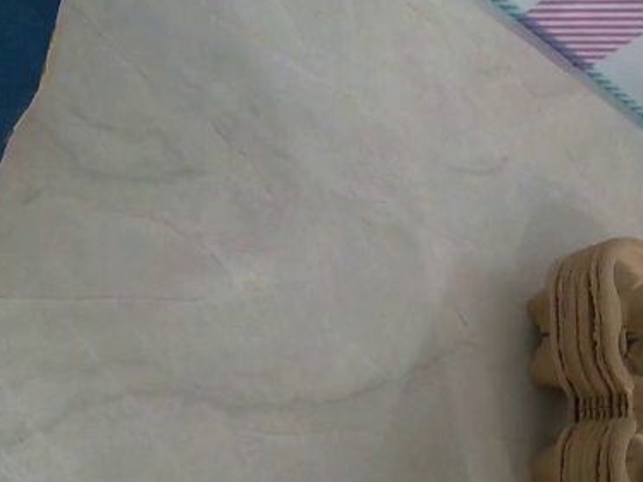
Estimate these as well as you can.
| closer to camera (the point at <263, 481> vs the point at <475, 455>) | The point at <263, 481>. |
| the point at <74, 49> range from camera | 13.6 in. |
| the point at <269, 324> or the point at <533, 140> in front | The point at <269, 324>. |
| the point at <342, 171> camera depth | 16.2 in. |
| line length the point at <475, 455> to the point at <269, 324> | 6.2 in. |
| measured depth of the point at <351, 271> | 15.5 in. |
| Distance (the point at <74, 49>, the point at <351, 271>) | 7.3 in. |
